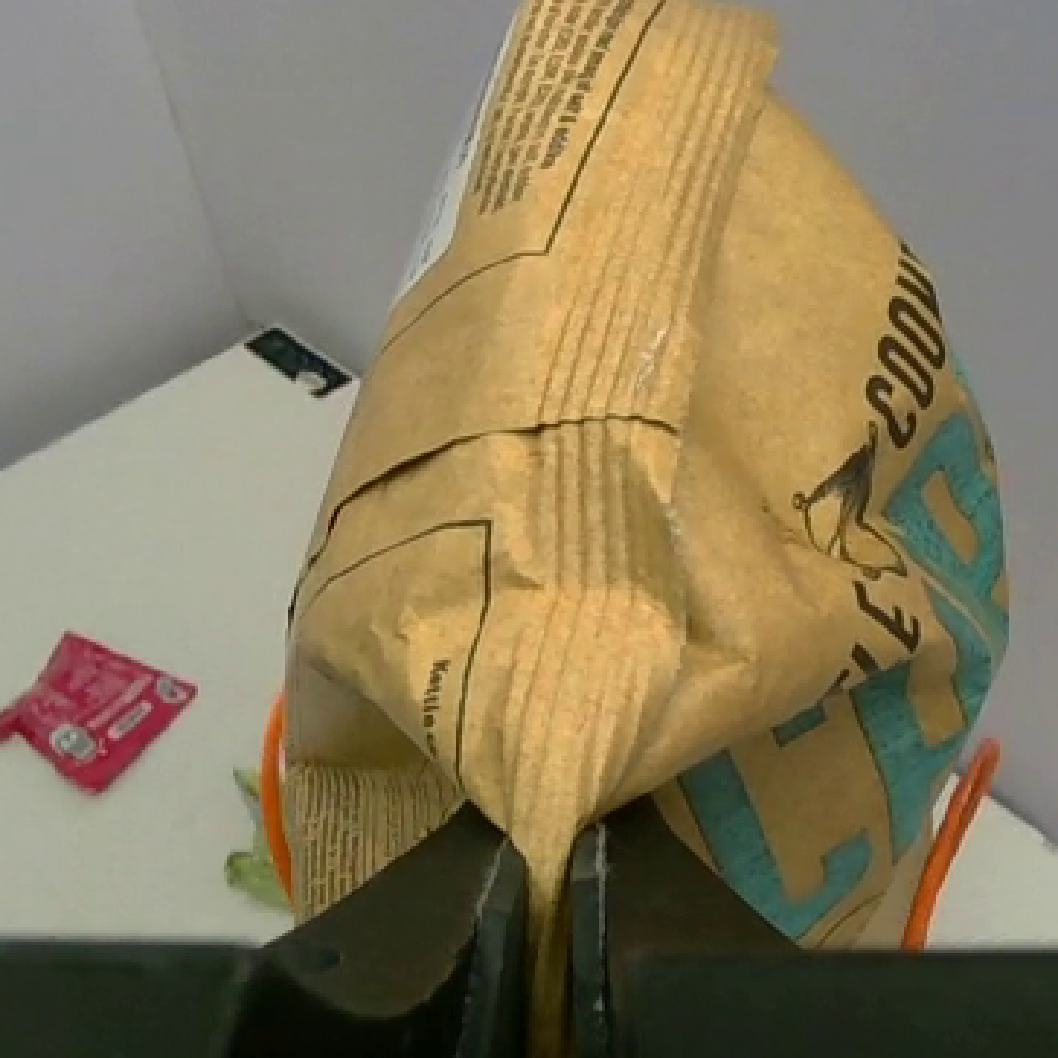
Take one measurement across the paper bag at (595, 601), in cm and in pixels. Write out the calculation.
Physical span ≈ 8.8 cm
Edge pixels: (326, 498), (961, 741)
Span in pixels = √((961 − 326)² + (741 − 498)²) = 680 px
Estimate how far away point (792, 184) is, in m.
0.144
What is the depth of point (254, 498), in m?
0.818
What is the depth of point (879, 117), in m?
0.442
